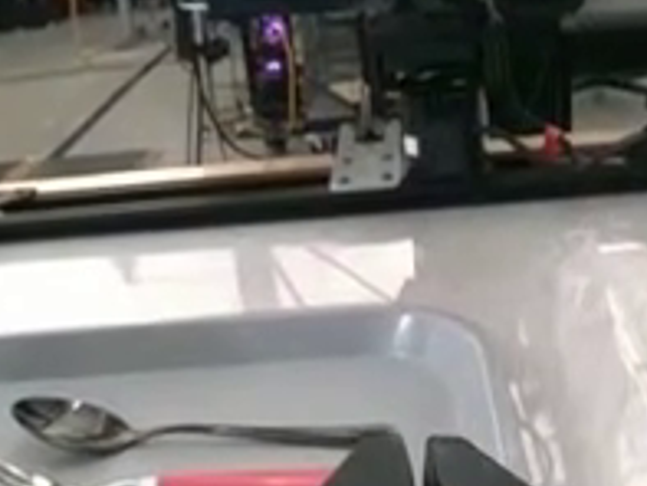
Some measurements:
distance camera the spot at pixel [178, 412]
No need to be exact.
about 47 cm
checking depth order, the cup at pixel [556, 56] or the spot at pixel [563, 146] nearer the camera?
no cup in view
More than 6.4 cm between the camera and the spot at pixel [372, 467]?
yes
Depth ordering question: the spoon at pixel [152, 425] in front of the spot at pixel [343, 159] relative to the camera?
yes
